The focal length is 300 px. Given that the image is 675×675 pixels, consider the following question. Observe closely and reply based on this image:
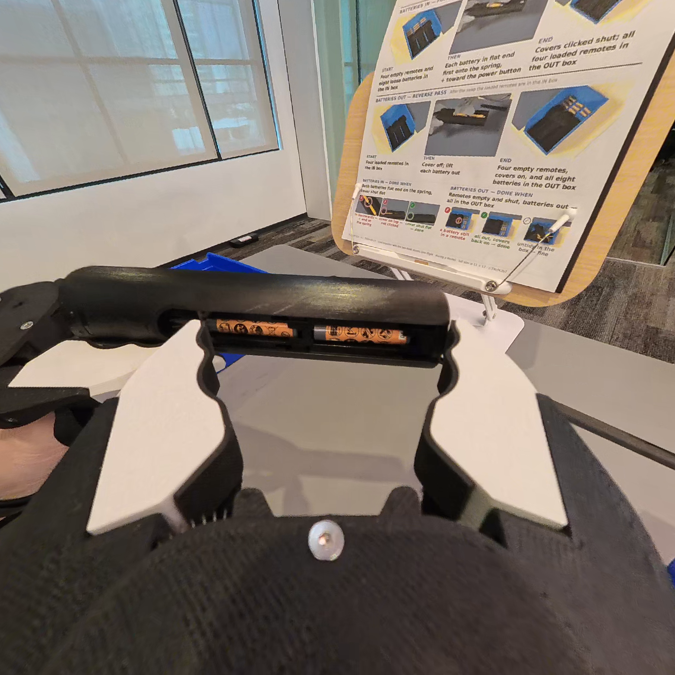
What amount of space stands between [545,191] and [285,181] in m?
3.49

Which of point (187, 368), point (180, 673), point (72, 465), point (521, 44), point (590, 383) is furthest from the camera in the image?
point (590, 383)

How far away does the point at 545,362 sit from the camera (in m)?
0.42

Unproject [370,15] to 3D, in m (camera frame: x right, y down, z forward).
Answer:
(0.374, -3.732, 3.383)

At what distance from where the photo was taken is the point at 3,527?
0.30m

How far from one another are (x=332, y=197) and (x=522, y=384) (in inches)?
152.66

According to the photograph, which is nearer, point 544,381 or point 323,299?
point 323,299

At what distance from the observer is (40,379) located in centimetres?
13.4

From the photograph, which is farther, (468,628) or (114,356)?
(114,356)

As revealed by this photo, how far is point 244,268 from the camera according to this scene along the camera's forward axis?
51.5 cm

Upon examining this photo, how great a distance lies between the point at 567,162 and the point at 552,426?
314mm

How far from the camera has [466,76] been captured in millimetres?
315

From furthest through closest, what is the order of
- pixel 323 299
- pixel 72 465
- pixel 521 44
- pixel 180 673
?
pixel 521 44 > pixel 323 299 > pixel 72 465 > pixel 180 673

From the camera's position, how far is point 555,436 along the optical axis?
0.07 meters

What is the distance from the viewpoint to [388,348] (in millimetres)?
137

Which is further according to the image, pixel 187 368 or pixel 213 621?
pixel 187 368

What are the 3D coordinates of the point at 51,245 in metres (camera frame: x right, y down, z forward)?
(-2.056, -0.667, 2.091)

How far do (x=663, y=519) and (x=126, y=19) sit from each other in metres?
3.42

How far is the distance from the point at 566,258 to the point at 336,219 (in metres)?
0.30

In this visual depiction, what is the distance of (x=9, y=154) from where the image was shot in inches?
72.26

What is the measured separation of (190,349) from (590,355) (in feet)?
1.70

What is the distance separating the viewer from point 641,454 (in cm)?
31.3

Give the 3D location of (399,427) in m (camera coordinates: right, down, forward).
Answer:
(0.073, 0.104, 0.358)
